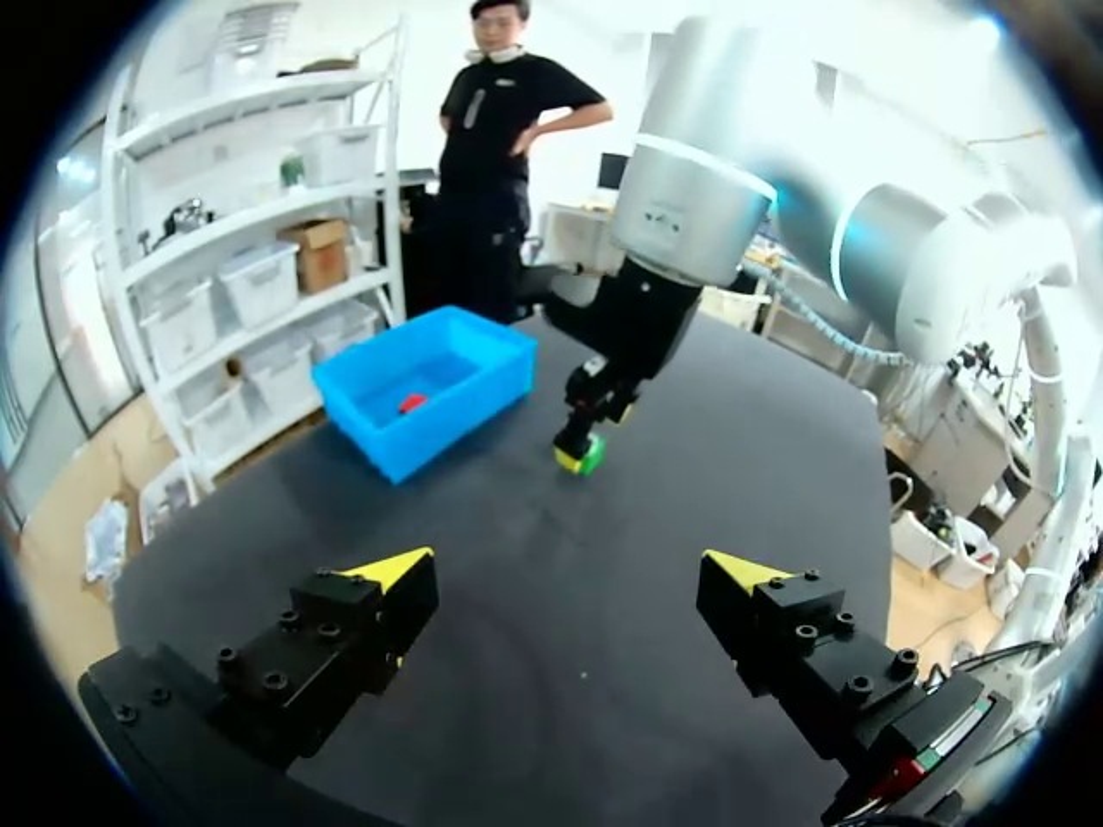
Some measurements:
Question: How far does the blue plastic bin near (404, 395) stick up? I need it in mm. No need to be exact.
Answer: 69 mm

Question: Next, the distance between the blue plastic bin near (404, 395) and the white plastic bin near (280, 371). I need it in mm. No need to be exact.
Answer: 1100 mm

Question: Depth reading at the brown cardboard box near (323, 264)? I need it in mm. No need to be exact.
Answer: 1034 mm

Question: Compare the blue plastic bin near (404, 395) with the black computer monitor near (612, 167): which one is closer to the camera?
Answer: the blue plastic bin

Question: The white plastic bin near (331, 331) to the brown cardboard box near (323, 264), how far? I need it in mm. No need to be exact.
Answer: 310 mm

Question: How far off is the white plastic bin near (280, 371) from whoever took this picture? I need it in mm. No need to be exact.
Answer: 1061 mm

